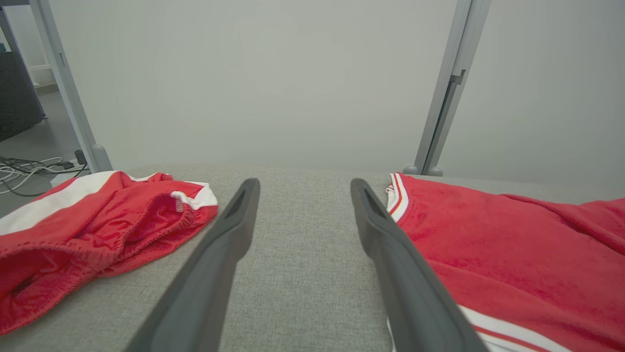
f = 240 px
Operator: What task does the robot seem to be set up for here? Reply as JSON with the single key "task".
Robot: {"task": "handling or folding clothes"}
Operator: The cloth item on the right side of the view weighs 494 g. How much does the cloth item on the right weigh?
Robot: 494 g
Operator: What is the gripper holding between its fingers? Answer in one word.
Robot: Nothing
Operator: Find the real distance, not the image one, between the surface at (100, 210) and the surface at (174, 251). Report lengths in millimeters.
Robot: approximately 88 mm
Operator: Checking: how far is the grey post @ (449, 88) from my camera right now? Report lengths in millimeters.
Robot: approximately 587 mm
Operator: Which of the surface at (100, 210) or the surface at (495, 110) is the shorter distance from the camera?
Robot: the surface at (100, 210)
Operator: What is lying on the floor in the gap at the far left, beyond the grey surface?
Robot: Cables
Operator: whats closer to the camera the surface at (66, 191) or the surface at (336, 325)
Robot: the surface at (336, 325)
